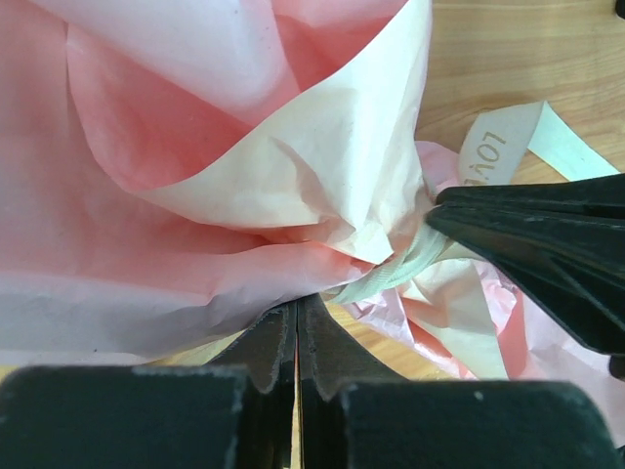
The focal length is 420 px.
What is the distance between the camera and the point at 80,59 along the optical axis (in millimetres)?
130

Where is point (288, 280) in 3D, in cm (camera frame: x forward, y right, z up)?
(12.0, -0.7, -1.3)

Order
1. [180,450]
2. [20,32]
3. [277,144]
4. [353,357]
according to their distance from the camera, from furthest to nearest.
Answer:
[20,32]
[277,144]
[353,357]
[180,450]

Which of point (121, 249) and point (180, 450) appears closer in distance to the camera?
point (180, 450)

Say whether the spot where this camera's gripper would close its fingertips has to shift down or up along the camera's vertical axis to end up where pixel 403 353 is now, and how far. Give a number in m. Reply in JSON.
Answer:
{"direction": "down", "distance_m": 0.055}

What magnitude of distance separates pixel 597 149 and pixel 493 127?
11.6 cm

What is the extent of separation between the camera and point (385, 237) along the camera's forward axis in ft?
0.47

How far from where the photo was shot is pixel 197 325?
0.11m

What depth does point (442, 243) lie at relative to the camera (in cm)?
15.9

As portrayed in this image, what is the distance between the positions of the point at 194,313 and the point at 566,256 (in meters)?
0.11

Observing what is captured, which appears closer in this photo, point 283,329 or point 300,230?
point 283,329

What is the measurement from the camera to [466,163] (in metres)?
0.22

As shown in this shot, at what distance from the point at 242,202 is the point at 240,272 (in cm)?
2.0

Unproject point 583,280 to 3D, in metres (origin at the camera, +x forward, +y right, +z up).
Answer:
(0.133, 0.084, -0.015)

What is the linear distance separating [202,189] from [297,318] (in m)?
0.04

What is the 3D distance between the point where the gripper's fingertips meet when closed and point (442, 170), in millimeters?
102

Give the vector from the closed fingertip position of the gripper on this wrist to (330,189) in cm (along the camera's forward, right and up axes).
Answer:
(-3.7, 1.0, 3.1)

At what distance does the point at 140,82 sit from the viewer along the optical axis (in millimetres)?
136

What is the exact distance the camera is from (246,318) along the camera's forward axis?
11.4 centimetres

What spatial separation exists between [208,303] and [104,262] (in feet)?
0.19

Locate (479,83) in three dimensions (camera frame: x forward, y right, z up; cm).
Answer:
(21.4, 8.4, 7.6)

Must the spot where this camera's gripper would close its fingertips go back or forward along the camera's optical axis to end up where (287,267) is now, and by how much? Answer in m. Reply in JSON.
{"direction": "back", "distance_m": 0.026}

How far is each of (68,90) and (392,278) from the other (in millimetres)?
128

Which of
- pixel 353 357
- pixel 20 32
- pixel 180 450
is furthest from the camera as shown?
pixel 20 32

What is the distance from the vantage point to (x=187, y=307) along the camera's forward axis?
4.18 inches

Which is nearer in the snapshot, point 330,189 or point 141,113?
point 330,189

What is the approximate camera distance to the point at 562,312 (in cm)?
15.2
